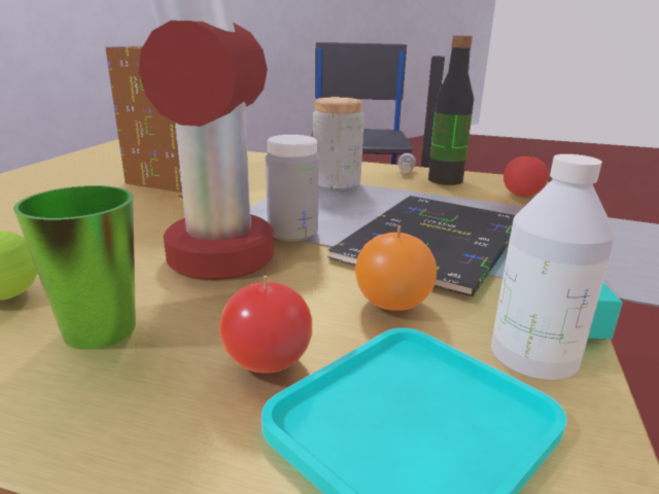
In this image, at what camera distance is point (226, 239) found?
1.708ft

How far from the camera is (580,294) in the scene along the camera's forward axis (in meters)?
0.349

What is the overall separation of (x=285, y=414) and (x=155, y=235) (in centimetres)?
36.1

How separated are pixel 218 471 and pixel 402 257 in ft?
0.729

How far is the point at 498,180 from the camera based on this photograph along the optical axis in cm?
87.8

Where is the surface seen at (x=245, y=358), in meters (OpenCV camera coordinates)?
(-0.058, 0.078, 0.351)

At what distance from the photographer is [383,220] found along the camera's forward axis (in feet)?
2.129

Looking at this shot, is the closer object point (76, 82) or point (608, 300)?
point (608, 300)

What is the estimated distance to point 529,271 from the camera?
35.6 centimetres

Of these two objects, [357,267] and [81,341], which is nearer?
[81,341]

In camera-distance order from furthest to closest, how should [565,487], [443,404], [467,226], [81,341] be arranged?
[467,226] → [81,341] → [443,404] → [565,487]

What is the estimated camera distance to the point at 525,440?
0.316 metres

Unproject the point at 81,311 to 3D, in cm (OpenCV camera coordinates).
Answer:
(-18.7, 4.9, 38.1)

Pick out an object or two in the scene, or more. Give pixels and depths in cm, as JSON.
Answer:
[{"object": "cup", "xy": [84, 259], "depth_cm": 36.2}, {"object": "jar", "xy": [292, 186], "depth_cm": 57.0}, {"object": "tray", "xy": [413, 422], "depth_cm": 32.9}]

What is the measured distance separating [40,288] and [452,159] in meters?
0.617

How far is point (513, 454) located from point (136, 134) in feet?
2.234

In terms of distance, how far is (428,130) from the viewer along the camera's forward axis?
2509 millimetres

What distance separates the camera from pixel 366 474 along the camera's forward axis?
0.950 feet
